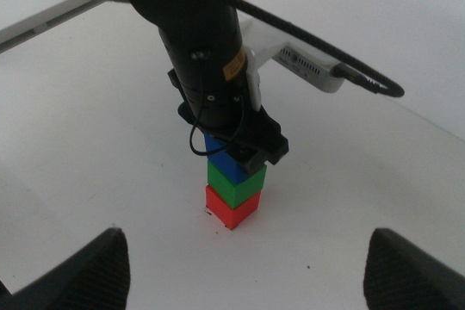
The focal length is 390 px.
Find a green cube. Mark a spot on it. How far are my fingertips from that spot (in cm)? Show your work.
Where the fingertips would meet: pixel (248, 257), depth ≈ 11.9 cm
Green cube: pixel (235, 194), depth ≈ 44.0 cm
Forward = object depth - fingertip depth = 44.0 - 11.9 = 32.1 cm
Right of the fingertips ≈ 0.3 cm
Down from the fingertips ≈ 1.4 cm
Straight-line distance = √(forward² + right² + down²) = √(32.1² + 0.3² + 1.4²) = 32.1 cm
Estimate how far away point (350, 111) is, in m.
0.64
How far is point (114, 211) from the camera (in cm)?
51.7
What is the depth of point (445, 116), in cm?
61.7
